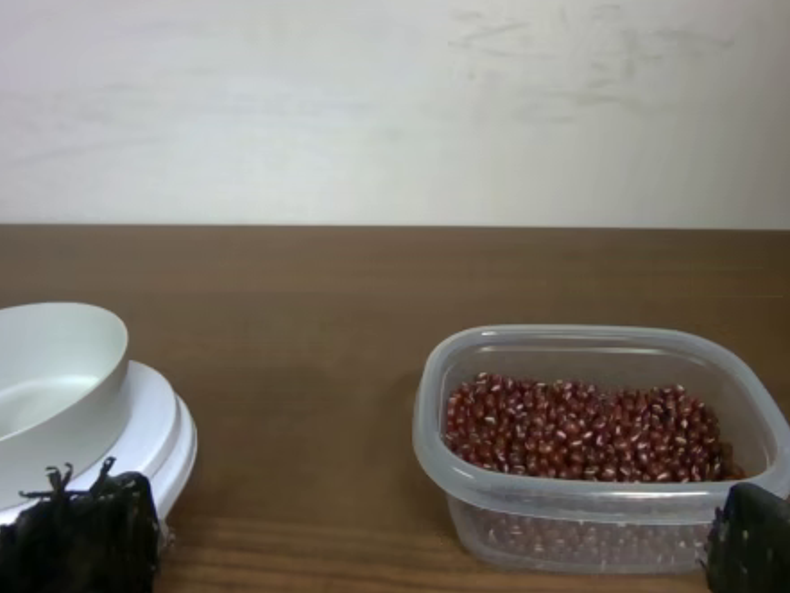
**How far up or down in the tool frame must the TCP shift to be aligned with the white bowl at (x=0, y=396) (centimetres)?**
Go 11 centimetres down.

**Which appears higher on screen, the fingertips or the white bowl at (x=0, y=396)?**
The white bowl at (x=0, y=396) is higher in the photo.

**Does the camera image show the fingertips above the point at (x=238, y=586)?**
Yes.

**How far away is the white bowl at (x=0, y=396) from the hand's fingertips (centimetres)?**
Around 33 centimetres, I'd say.

